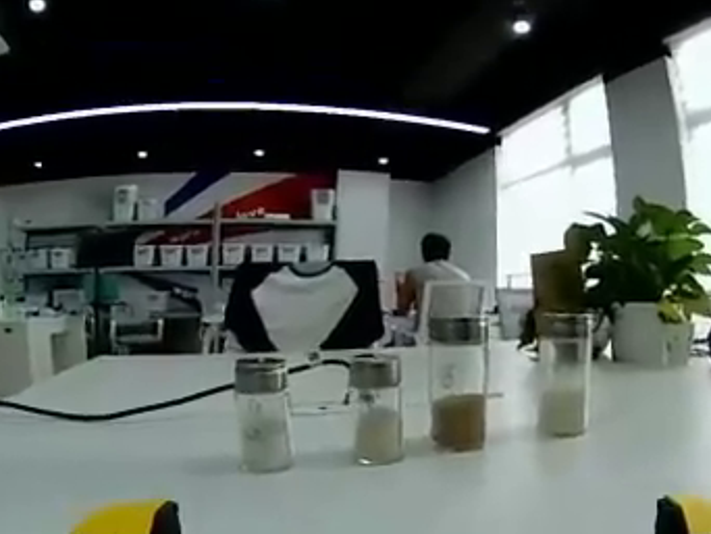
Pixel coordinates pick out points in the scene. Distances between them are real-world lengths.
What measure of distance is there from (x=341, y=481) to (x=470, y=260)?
4.682 m

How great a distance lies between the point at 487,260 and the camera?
4.458m

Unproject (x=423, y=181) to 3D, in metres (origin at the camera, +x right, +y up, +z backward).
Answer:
(0.885, 1.156, -5.765)

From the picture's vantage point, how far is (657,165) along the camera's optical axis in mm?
2288

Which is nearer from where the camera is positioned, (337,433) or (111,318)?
(337,433)

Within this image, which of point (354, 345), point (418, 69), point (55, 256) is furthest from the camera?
point (55, 256)

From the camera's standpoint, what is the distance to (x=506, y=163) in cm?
423.7

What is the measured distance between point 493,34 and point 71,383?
3.394 m

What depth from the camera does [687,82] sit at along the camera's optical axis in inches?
79.87

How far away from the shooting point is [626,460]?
11.39 inches

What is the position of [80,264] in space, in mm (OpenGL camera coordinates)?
(-2407, 85, -3256)

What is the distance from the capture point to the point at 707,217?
1.946 metres

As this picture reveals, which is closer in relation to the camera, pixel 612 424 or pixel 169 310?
pixel 612 424

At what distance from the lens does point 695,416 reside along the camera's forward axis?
0.368 metres

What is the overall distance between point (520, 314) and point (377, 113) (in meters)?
2.701

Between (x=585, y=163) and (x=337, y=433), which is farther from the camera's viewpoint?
(x=585, y=163)

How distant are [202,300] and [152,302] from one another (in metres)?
0.626

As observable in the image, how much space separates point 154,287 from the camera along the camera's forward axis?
15.644 feet

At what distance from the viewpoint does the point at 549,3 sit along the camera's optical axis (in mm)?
2411

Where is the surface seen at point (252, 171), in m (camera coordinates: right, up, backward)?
(-1.305, 1.203, -5.303)

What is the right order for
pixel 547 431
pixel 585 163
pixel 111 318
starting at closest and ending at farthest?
pixel 547 431
pixel 585 163
pixel 111 318

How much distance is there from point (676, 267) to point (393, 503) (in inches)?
30.96

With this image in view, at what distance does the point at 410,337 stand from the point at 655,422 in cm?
237.4
